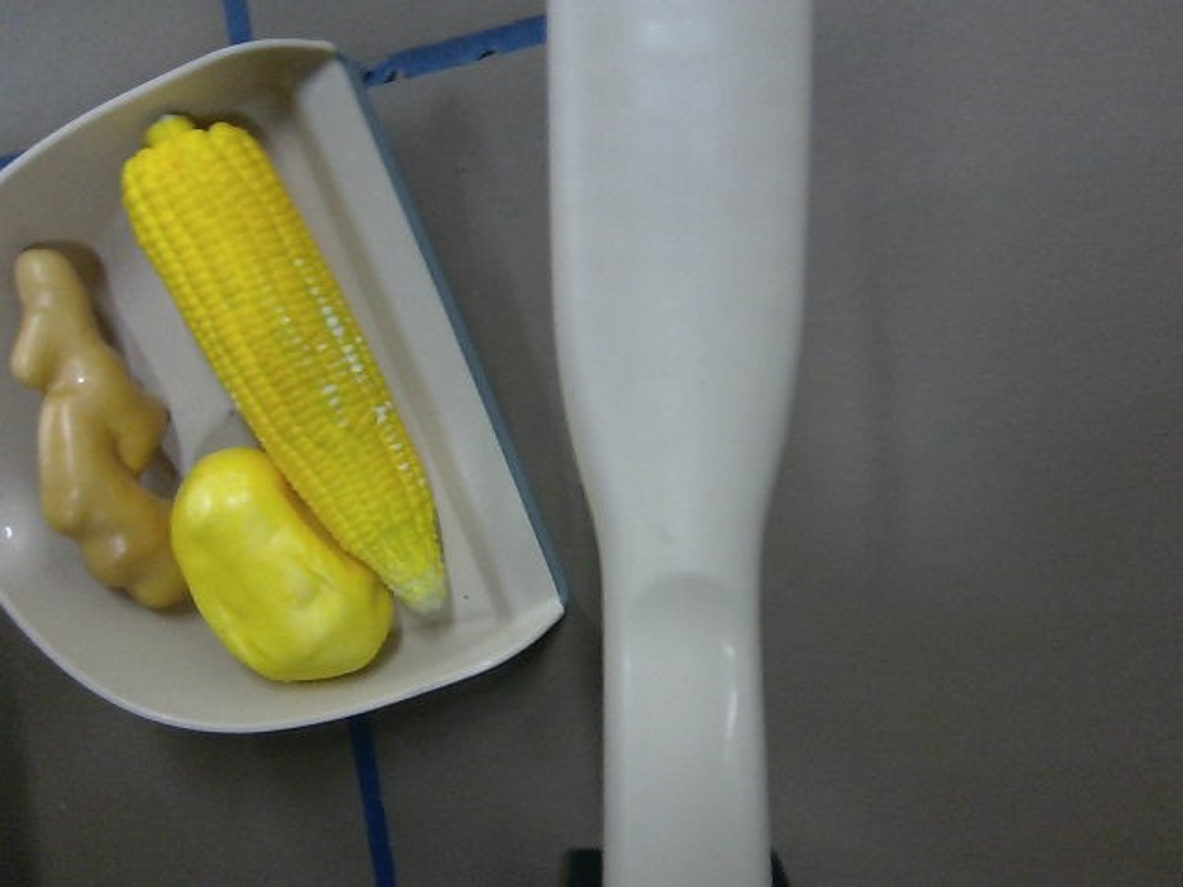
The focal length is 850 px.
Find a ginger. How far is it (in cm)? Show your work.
Position in the image: (100, 433)
Edge pixels: (56, 252), (137, 602)
Apparent span = sqrt((137 - 56)**2 + (602 - 252)**2) = 359 px
Actual span ~ 13.5 cm
Distance from the camera = focal length * actual span / apparent span = 850 * 13.5 / 359 = 32.0 cm
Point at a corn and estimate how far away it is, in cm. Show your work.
Position in the image: (228, 241)
Edge pixels: (158, 123), (439, 605)
Apparent span = sqrt((439 - 158)**2 + (605 - 123)**2) = 558 px
Actual span ~ 19.6 cm
Distance from the camera = focal length * actual span / apparent span = 850 * 19.6 / 558 = 29.9 cm
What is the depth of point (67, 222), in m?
0.32
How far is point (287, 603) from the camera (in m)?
0.30
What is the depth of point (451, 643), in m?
0.33
